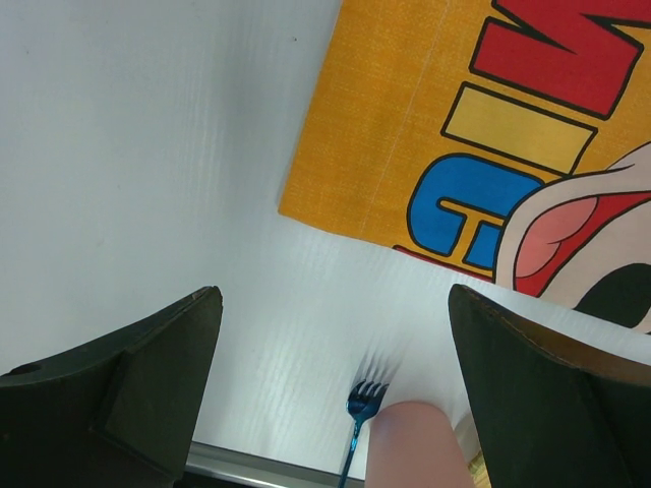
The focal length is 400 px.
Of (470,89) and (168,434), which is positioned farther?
(470,89)

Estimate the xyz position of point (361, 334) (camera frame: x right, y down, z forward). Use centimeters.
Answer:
(2.0, 5.9, 26.1)

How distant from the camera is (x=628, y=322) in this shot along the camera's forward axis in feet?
0.79

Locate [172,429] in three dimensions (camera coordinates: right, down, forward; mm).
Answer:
(-43, 50, 106)

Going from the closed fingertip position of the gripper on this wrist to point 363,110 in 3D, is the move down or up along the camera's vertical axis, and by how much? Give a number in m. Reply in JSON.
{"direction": "up", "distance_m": 0.087}

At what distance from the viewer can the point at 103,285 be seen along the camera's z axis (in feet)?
0.85

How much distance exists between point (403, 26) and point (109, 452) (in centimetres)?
19.4

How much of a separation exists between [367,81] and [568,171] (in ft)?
0.38

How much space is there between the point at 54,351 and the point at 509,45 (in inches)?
13.73

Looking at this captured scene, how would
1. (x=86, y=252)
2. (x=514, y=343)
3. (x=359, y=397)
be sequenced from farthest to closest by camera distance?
(x=359, y=397)
(x=86, y=252)
(x=514, y=343)

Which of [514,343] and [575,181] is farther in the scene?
[575,181]

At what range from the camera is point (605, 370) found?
7.0cm

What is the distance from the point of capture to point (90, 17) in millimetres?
192

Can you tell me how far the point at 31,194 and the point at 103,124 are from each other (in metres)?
0.07

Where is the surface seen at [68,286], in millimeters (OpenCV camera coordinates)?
(-174, 28, 262)

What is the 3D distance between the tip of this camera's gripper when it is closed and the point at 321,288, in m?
0.10

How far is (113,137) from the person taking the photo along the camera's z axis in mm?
217

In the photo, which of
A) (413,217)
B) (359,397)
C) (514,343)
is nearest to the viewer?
(514,343)

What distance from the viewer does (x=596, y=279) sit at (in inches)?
9.08

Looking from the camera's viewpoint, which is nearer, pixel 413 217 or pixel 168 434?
pixel 168 434

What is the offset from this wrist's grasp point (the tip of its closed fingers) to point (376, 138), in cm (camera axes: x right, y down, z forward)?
(2.3, -7.4, 5.7)

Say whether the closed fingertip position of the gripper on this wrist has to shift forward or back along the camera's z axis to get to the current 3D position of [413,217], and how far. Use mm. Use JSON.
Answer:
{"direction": "forward", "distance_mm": 74}

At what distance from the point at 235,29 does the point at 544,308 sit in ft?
0.76

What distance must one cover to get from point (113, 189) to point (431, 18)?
0.635ft

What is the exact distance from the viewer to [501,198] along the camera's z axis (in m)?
0.21

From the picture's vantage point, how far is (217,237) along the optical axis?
0.24m

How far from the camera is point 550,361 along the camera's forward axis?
78mm
